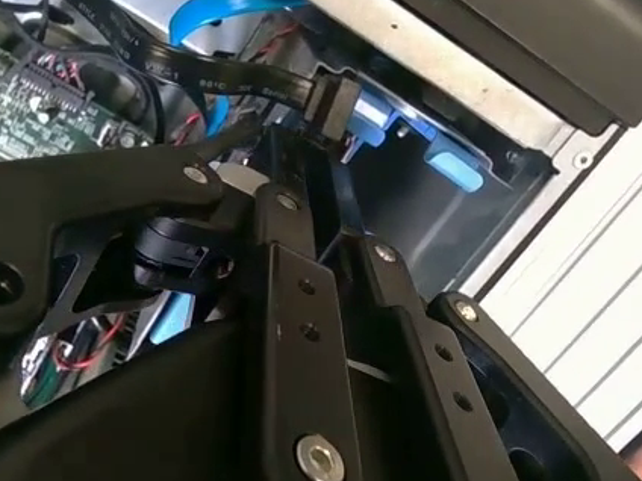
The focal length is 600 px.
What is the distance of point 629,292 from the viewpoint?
1.244 feet

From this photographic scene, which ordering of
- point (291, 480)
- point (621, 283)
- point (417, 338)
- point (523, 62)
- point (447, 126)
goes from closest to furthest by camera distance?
point (291, 480) < point (417, 338) < point (523, 62) < point (447, 126) < point (621, 283)

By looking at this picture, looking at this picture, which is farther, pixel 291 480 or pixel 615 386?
pixel 615 386

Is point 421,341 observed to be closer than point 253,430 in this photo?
No

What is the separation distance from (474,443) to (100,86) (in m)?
0.262

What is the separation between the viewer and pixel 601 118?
0.155 metres

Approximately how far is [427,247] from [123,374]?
0.487 ft

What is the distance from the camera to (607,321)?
0.388 m

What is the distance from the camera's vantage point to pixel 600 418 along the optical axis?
42.3cm

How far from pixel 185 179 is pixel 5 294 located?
0.043 metres

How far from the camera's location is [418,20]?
0.458 ft

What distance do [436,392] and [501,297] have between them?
303 millimetres

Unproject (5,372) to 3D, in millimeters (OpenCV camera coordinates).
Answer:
(-36, 15, 68)

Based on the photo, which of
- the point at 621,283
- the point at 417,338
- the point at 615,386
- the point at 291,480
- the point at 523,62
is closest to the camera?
the point at 291,480

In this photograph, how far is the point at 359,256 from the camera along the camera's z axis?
4.76 inches

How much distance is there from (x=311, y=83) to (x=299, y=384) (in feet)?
0.263

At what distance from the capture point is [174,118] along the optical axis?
0.969ft

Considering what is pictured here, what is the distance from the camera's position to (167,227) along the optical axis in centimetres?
10.2

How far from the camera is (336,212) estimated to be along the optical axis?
0.132m

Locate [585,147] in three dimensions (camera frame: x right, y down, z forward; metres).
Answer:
(0.068, -0.024, 0.159)

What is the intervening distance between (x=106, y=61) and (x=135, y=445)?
246mm

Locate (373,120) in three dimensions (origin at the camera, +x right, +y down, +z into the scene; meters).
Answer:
(0.014, -0.032, 0.159)

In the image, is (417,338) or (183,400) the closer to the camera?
(183,400)
